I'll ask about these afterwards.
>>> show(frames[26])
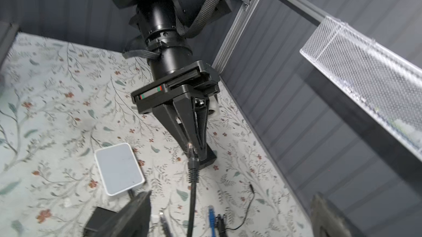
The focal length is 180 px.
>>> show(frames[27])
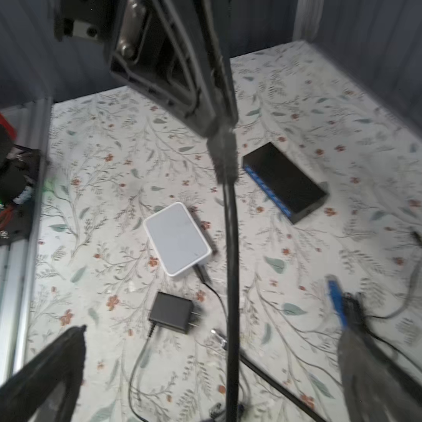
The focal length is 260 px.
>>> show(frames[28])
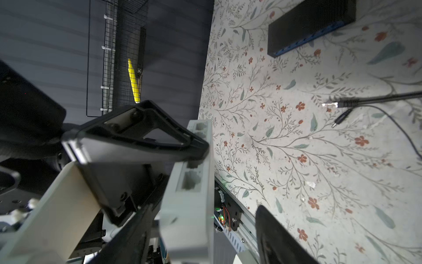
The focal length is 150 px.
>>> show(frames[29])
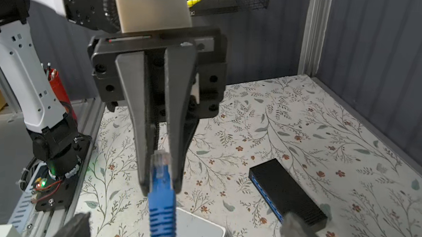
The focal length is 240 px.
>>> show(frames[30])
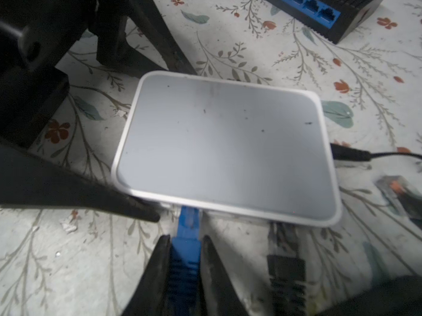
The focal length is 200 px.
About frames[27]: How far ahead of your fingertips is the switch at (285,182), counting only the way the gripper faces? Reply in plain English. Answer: Along the gripper's pointing direction, the switch at (285,182) lies ahead of the fingertips by 32.1 cm.
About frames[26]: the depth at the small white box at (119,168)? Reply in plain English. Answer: The distance from the camera to the small white box at (119,168) is 38.5 cm.
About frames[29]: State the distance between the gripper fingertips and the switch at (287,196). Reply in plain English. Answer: Measured at the fingertips, my distance to the switch at (287,196) is 42.1 cm.
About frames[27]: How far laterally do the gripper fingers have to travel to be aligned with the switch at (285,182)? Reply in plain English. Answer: Compared with the fingertips, the switch at (285,182) sits off to the side by 12.4 cm right.
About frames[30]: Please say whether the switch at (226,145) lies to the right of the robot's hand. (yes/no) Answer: yes
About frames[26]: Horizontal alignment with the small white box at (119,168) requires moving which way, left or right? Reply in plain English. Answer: The lateral correction needed for the small white box at (119,168) is to the left.
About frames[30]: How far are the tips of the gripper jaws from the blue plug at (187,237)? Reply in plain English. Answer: The distance separating the blue plug at (187,237) from the fingertips is 1.0 cm.
